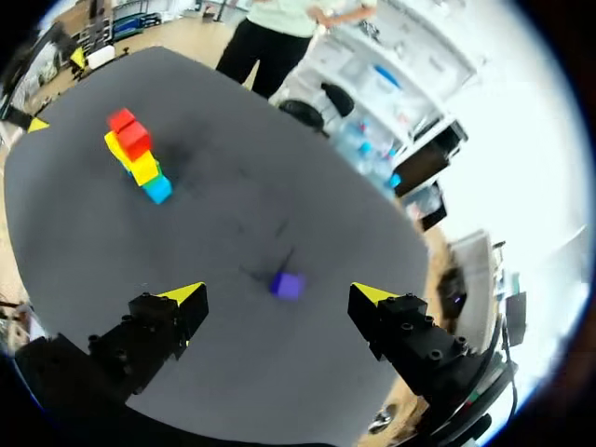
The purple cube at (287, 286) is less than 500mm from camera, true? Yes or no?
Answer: yes
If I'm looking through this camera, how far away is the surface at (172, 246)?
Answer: 235mm
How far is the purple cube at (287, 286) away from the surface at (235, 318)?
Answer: 84mm
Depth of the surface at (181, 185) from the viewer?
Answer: 271mm
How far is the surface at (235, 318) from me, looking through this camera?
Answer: 231mm
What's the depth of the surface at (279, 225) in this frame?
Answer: 309mm
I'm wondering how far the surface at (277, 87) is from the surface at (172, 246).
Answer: 969mm
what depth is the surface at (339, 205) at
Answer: 375mm
